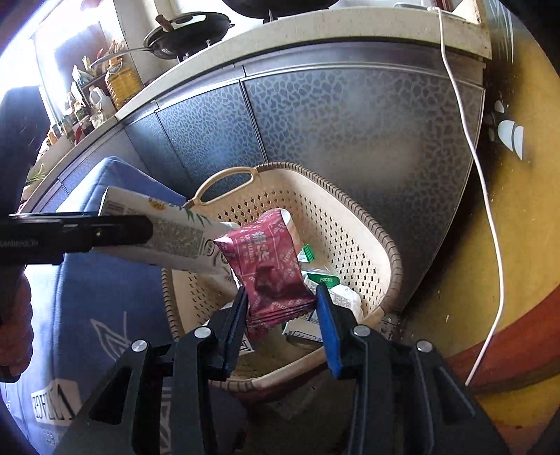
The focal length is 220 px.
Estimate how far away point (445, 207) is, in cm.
25.9
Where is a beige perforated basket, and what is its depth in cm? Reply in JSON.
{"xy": [354, 224], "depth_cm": 23.5}
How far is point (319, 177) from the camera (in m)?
0.270
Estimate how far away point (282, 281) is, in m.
0.113
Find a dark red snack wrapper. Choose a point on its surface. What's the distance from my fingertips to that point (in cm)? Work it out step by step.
Where the fingertips would meet: pixel (284, 297), depth ≈ 12.9 cm
Dark red snack wrapper: pixel (273, 269), depth ≈ 11.4 cm
Forward = object depth − fingertip depth = 11.4 − 12.9 = -1.5 cm
Right of the fingertips ≈ -0.6 cm
Down from the fingertips ≈ -2.0 cm
Distance = √(forward² + right² + down²) = √((-1.5)² + (-0.6)² + (-2.0)²) = 2.6 cm
